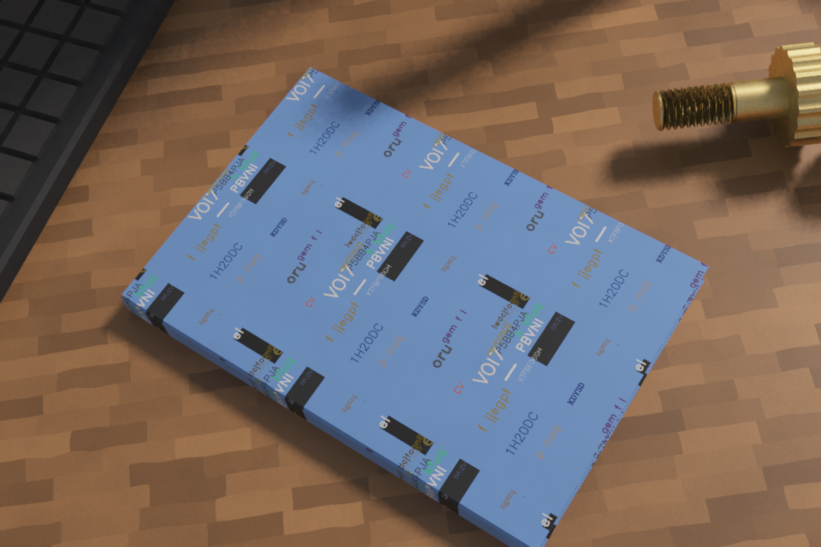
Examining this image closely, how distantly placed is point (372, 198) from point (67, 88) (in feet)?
0.447

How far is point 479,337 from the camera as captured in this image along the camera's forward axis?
404 millimetres

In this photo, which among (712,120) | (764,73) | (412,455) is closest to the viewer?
(412,455)

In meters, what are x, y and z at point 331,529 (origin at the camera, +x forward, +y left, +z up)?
(0.388, 0.027, -0.087)

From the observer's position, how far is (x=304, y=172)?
0.442 m

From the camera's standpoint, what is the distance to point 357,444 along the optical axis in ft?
1.281

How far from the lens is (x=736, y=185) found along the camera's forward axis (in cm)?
43.8

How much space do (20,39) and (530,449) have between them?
276mm

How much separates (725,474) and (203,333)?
0.189m

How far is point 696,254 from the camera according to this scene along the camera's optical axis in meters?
0.425

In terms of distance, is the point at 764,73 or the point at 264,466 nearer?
the point at 264,466

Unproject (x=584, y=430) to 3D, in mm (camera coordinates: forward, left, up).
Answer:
(385, -59, -53)

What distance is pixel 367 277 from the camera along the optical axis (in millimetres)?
418

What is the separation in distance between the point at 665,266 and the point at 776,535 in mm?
100

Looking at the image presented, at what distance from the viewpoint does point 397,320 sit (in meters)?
0.409

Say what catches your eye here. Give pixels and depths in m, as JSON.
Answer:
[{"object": "book", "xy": [421, 303], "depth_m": 0.412}]

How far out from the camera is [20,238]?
43.7 cm

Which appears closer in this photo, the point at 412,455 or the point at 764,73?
the point at 412,455
